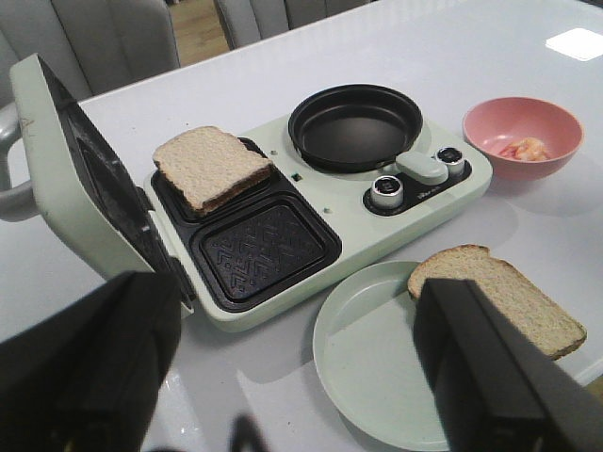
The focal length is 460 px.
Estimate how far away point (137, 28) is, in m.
1.179
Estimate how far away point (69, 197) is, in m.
0.280
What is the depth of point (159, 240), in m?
0.455
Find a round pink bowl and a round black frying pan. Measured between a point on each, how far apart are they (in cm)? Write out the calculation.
Round pink bowl: at (501, 121), depth: about 61.8 cm
Round black frying pan: at (349, 127), depth: about 60.6 cm
Gap across the image: about 20.4 cm
Depth gap = 61.8 - 60.6 = 1.2 cm
Distance = sqrt(gap across the image^2 + depth gap^2) = sqrt(20.4^2 + 1.2^2) = 20.4 cm
